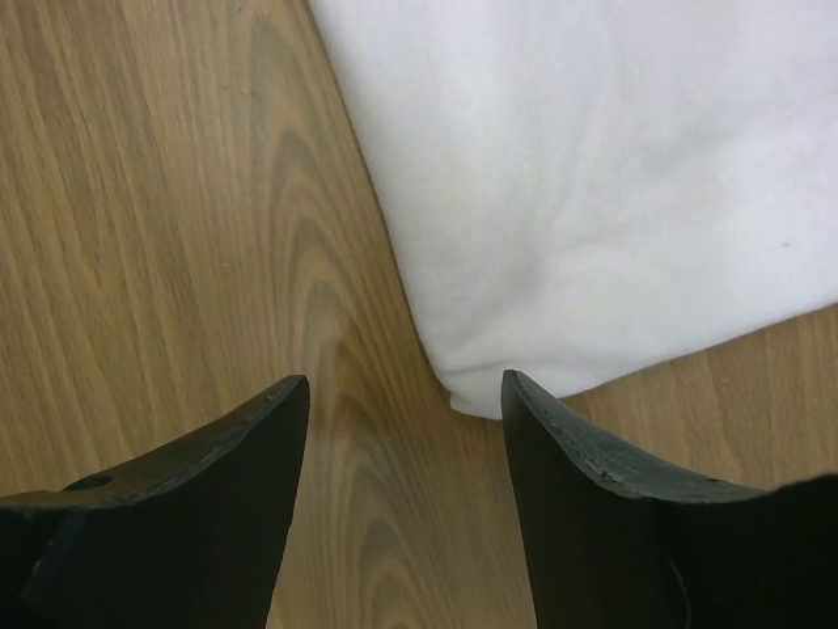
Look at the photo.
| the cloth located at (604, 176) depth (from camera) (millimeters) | 152 |
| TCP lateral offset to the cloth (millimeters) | right: 59 |
